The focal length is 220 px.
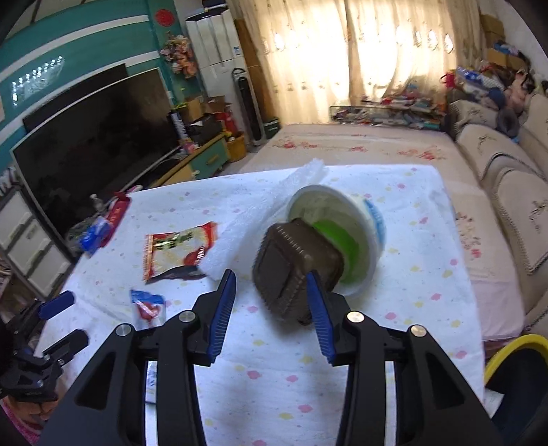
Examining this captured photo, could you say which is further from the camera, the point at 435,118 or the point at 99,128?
the point at 435,118

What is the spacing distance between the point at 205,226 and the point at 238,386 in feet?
0.636

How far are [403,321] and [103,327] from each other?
326 millimetres

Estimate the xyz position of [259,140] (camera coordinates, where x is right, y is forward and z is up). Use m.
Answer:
(-0.158, 2.332, 0.930)

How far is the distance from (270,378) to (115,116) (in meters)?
1.916

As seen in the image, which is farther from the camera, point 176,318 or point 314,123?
point 314,123

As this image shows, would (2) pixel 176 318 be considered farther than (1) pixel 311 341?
No

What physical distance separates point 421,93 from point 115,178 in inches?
121.69

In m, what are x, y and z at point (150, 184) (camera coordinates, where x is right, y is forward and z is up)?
(-0.911, 1.402, 0.282)

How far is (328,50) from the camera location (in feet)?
5.964

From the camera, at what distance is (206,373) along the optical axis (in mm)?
140

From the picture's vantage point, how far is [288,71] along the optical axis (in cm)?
215.2

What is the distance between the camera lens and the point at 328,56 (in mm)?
1877

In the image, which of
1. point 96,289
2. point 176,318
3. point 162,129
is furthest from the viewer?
point 162,129

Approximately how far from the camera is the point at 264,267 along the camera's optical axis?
0.163 m

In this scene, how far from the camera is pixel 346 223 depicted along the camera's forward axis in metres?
0.145

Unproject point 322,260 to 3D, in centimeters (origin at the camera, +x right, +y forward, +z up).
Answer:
(3.1, 13.5, -2.4)

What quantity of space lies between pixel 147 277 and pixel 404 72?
8.904 feet

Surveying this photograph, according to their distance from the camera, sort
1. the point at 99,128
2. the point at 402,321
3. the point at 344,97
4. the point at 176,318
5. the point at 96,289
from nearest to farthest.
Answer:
the point at 176,318, the point at 402,321, the point at 96,289, the point at 99,128, the point at 344,97

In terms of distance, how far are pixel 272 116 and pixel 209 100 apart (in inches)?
34.15

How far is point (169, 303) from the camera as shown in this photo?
20.2 centimetres

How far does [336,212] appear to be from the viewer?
148 mm

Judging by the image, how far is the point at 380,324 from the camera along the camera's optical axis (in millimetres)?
141
